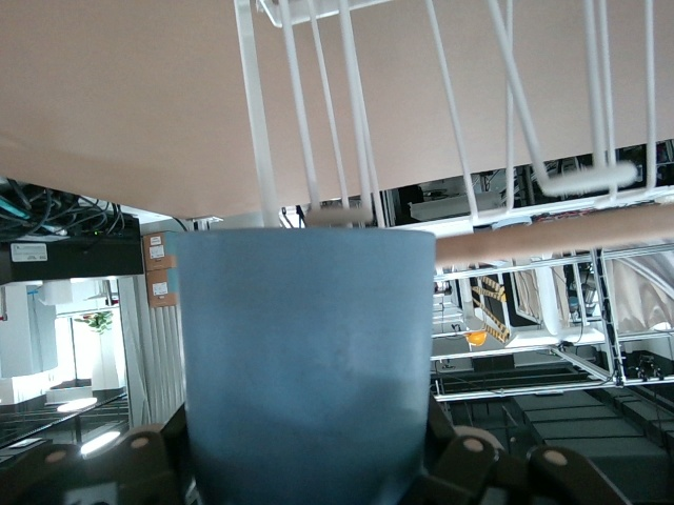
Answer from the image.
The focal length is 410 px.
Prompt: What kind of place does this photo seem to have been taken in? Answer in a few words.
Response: An indoor workshop or lab

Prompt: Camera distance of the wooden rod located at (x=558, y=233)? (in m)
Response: roughly 0.156 m

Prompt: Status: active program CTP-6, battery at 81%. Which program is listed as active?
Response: The active program is CTP-6.

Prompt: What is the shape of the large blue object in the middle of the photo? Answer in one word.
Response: Cylindrical

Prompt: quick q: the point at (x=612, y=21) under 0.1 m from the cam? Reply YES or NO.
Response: NO

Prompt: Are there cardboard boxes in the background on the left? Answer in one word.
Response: Yes

